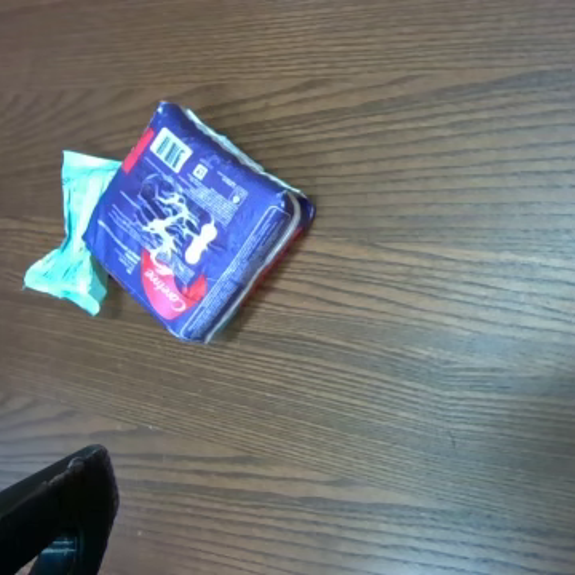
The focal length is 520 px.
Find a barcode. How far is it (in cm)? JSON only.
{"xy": [173, 152], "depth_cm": 35.2}
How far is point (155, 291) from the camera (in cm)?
35.2
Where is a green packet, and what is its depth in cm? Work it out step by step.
Location: (67, 277)
Endpoints: (61, 298), (105, 159)
Size in the image = √((105 − 61)² + (298 − 159)²) = 146 px
Physical size ≈ 12.0 cm
Depth = focal length × physical size ÷ size in the image = 520 × 12.0 ÷ 146 = 42.7 cm
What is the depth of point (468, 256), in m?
0.338
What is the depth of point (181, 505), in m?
0.398
